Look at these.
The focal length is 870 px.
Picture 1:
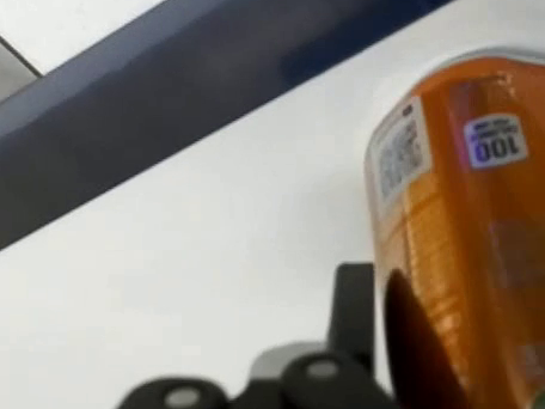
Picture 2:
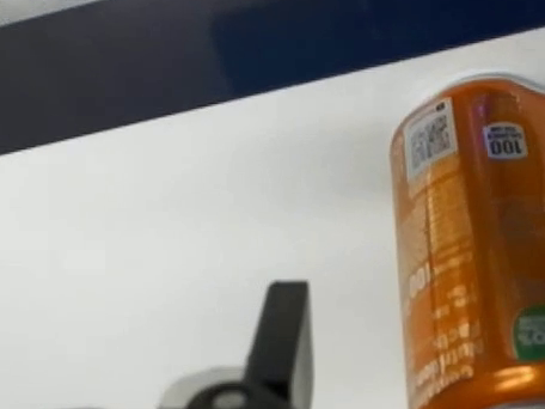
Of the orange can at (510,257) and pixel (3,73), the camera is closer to the orange can at (510,257).
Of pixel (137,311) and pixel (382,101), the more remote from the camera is pixel (137,311).
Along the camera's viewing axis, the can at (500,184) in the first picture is 150 mm out.
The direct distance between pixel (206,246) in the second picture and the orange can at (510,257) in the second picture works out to 120 mm.
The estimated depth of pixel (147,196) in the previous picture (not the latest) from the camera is 202 mm.
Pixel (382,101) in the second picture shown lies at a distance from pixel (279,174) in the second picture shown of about 42 mm.
